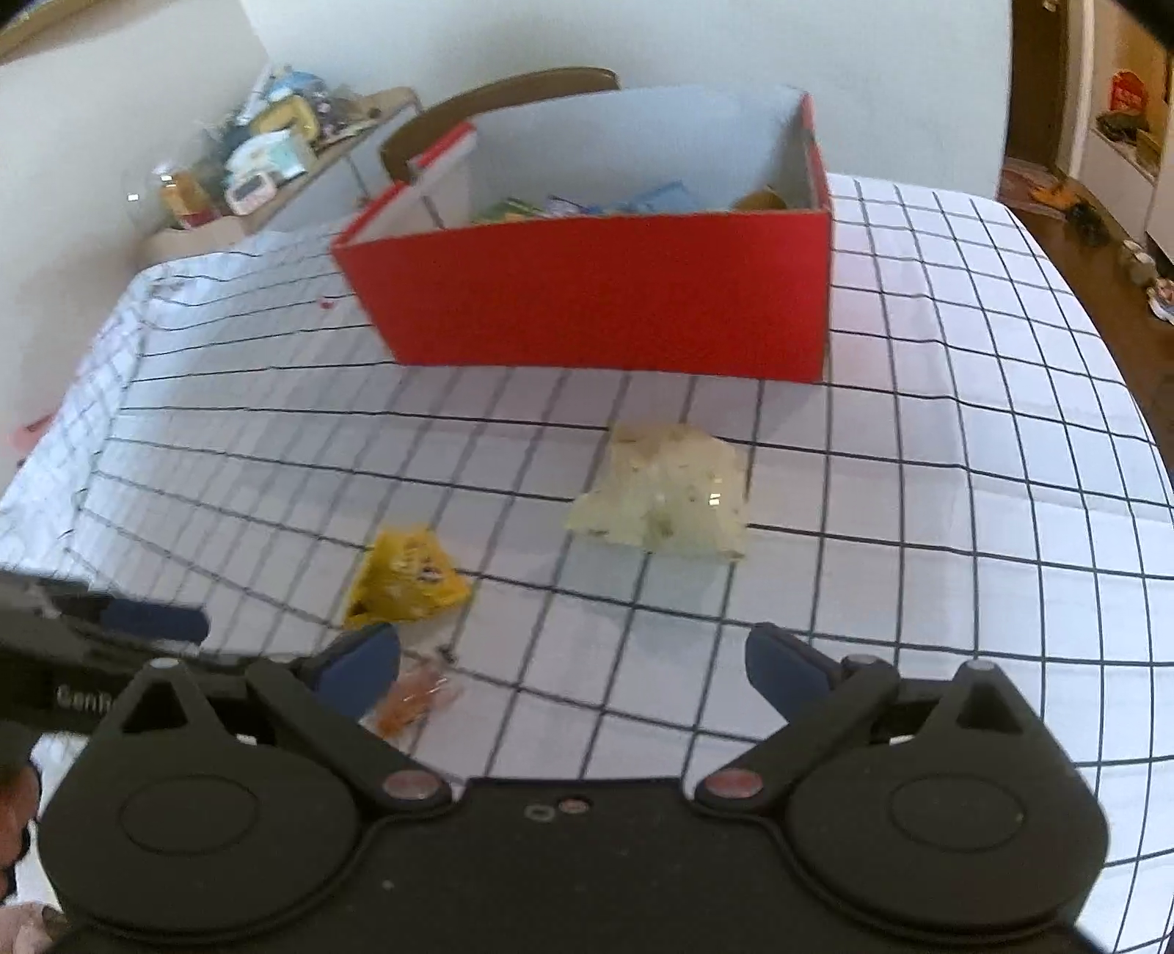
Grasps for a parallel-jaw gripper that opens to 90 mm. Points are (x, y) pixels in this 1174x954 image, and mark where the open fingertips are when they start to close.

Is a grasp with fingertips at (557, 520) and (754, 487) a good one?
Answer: Yes

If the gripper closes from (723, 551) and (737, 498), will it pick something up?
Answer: No

